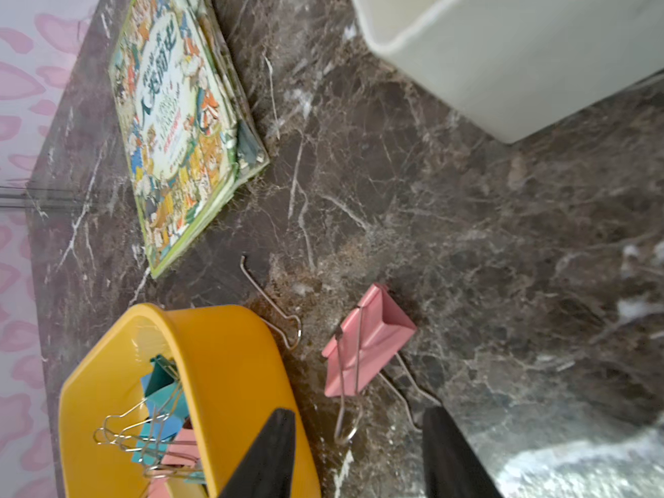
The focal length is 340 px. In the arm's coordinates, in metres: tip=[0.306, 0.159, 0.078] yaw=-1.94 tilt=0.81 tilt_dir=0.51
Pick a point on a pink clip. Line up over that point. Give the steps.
Pink clip: at (389, 327)
Where the gripper would land: (452, 364)
Gap right in the image: about -0.023 m
Gap up in the image: about 0.015 m
Image right, in the arm's axes = (cos(yaw), sin(yaw)) = (cos(-1.94), sin(-1.94)) = (-0.361, -0.933)
Image up, in the arm's axes = (-sin(yaw), cos(yaw)) = (0.933, -0.361)
Move = gap right * image right + gap up * image up = -0.023 * (-0.361, -0.933) + 0.015 * (0.933, -0.361) = (0.022, 0.016) m
New position = tip + move = (0.306, 0.159) + (0.022, 0.016) = (0.328, 0.175) m
Distance to move = sqrt(0.022^2 + 0.016^2) = 0.027 m
Lined up before moving (within 0.02 m)? 0.027 >= 0.02, so no
